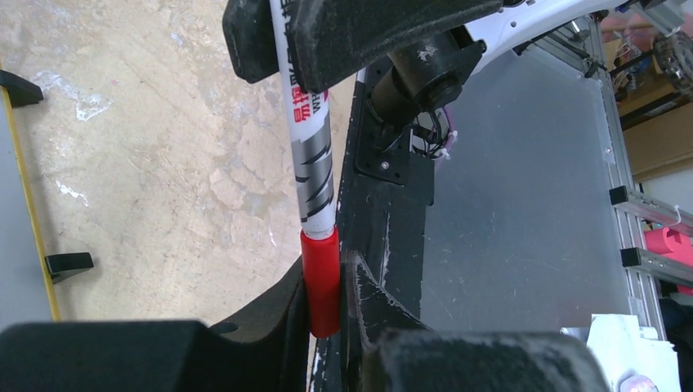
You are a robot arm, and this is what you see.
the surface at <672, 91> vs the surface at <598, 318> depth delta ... 137.6 cm
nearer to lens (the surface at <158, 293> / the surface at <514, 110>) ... the surface at <158, 293>
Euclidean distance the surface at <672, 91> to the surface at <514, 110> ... 193.5 cm
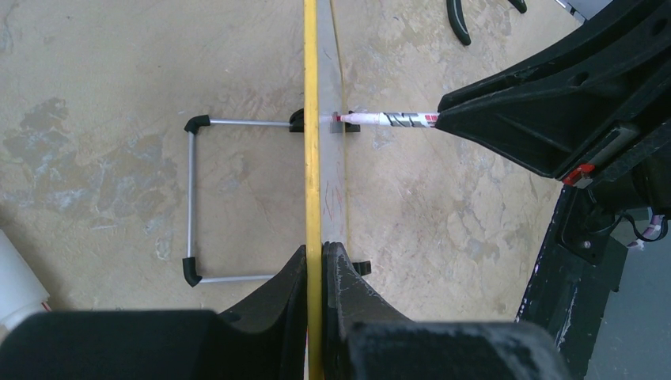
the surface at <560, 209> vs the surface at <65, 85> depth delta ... 13.9 cm
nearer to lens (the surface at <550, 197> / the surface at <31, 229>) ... the surface at <31, 229>
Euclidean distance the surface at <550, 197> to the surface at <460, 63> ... 20.8 cm
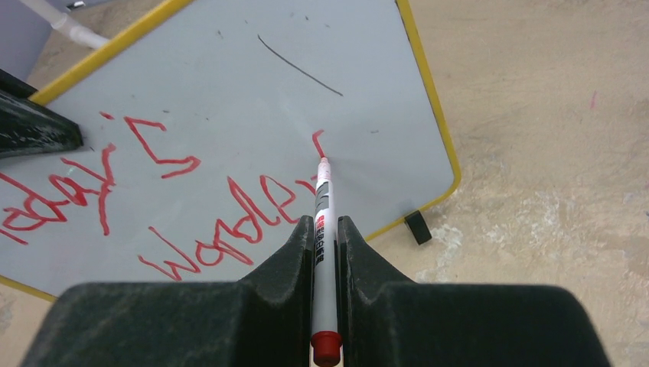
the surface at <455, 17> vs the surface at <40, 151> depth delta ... 18.9 cm
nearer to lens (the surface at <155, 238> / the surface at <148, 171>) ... the surface at <148, 171>
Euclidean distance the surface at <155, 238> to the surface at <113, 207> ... 3.4 cm
